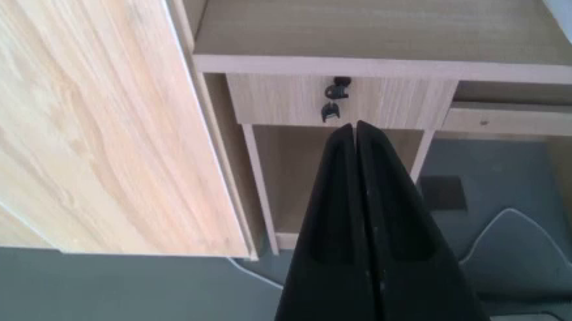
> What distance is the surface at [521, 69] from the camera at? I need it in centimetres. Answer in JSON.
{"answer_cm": 49.3}
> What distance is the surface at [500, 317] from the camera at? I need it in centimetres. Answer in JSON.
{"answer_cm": 98.6}
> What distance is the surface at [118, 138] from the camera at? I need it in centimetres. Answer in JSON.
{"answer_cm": 67.4}
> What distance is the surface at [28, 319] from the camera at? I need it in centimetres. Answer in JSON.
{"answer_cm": 110.7}
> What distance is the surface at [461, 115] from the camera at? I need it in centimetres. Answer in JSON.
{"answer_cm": 59.4}
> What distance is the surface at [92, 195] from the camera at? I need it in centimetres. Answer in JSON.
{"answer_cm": 82.8}
